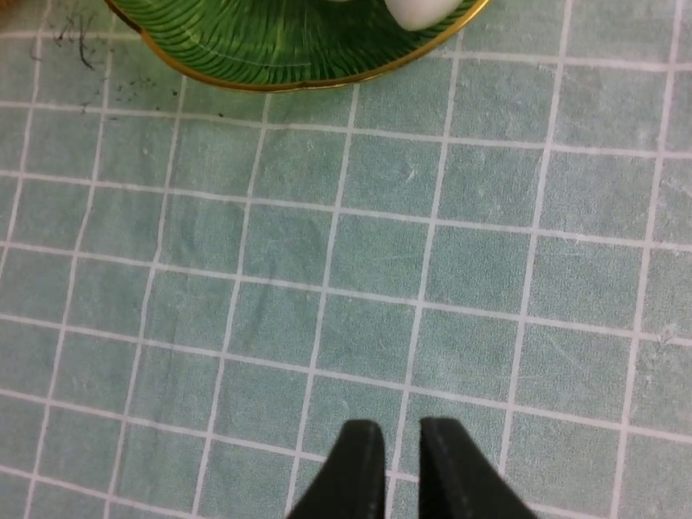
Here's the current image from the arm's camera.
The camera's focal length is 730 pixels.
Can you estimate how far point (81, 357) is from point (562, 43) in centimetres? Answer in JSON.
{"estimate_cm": 29.1}
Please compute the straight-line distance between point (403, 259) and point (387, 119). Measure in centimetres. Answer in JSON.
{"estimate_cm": 7.0}
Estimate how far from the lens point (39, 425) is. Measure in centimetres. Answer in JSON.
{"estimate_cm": 39.8}
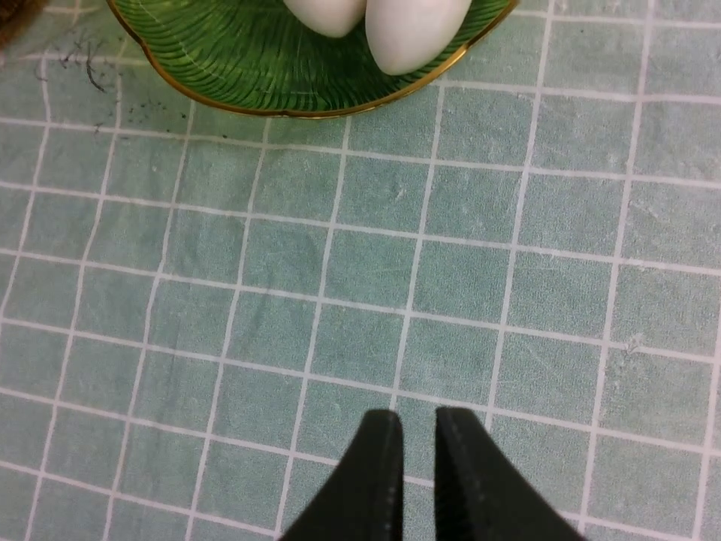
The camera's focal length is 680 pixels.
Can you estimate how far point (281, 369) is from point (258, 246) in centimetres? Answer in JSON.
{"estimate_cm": 6.8}
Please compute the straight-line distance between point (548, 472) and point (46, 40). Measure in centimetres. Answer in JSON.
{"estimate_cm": 38.7}
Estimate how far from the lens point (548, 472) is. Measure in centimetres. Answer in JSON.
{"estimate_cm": 31.2}
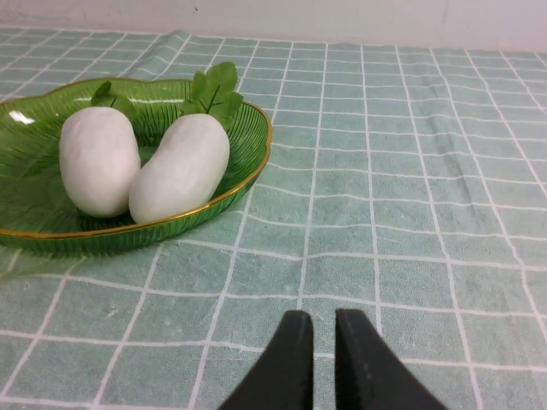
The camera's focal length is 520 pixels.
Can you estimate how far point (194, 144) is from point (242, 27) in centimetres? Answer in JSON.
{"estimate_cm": 44.2}
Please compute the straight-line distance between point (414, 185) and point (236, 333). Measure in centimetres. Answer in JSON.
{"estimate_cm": 21.0}
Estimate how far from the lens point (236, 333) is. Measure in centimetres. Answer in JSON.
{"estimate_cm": 29.6}
